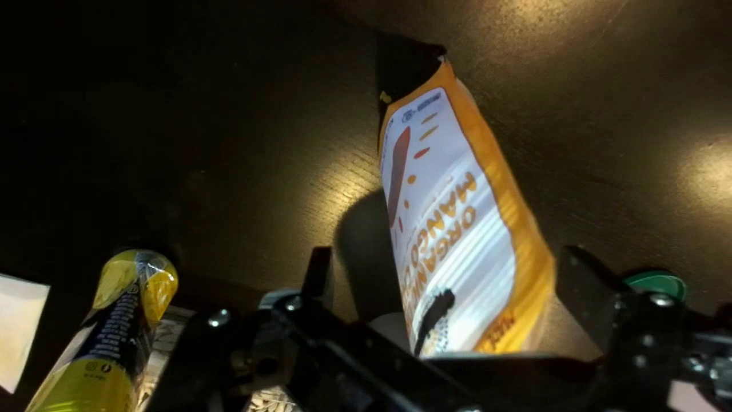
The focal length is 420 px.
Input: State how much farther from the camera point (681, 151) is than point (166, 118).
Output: 4.8 centimeters
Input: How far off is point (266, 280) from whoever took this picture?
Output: 37.0 centimeters
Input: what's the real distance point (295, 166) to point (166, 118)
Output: 8.8 centimeters
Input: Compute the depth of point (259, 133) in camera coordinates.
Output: 28.3 centimeters
